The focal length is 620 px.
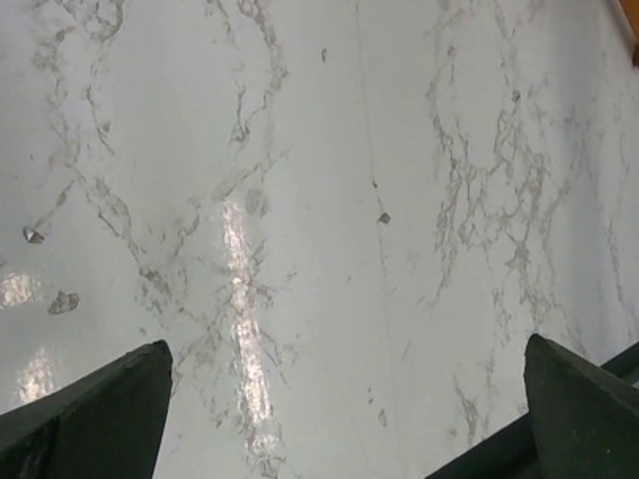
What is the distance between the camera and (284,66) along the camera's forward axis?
29.1 cm

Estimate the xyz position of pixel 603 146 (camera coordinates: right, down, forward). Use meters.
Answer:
(0.253, -0.083, 0.540)

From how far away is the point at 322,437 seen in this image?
0.975 feet

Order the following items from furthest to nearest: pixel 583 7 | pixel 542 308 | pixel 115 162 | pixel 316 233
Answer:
pixel 583 7 > pixel 542 308 > pixel 316 233 > pixel 115 162

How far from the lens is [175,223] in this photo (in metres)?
0.248

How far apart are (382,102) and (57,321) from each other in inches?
7.94

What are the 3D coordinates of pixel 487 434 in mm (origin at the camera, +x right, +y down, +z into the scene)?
(112, 130, 398)

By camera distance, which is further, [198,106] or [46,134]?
[198,106]

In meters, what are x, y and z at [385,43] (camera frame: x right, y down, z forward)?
(0.036, -0.106, 0.339)

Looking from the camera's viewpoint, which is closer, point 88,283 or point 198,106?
point 88,283

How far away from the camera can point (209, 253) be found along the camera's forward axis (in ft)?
0.848

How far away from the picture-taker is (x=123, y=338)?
231 millimetres

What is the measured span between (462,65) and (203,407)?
0.264 meters

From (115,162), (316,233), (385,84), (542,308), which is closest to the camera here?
(115,162)

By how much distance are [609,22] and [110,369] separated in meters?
0.576

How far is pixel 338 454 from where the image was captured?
30.4cm

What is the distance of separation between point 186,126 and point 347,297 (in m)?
0.117

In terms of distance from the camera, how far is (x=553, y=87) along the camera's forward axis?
1.561 feet

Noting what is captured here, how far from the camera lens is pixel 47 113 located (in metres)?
0.217

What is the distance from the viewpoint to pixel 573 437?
11.2 centimetres

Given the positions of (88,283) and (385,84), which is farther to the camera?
(385,84)

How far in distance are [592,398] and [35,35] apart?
0.206 meters

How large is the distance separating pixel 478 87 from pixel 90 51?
256mm
